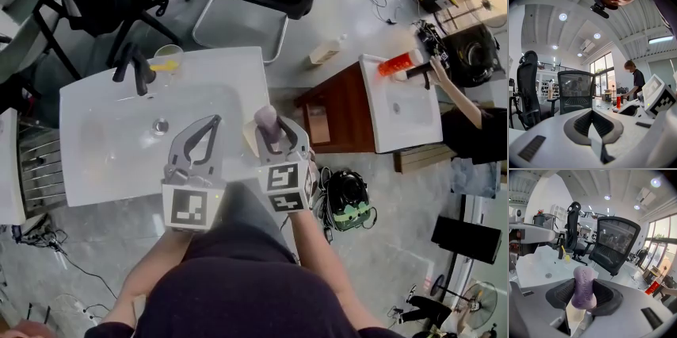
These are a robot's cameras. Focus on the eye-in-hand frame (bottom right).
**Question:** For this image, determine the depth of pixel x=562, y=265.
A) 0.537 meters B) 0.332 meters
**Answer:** B

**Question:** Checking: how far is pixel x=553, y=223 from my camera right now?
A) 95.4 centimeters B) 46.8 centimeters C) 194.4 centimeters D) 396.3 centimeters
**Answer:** A

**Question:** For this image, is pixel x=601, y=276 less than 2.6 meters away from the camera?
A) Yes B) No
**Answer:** A

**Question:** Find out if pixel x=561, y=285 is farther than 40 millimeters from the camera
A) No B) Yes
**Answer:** B

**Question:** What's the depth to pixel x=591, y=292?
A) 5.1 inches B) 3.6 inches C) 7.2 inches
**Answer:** B

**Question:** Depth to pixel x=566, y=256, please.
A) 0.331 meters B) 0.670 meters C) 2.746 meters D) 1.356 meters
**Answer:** A

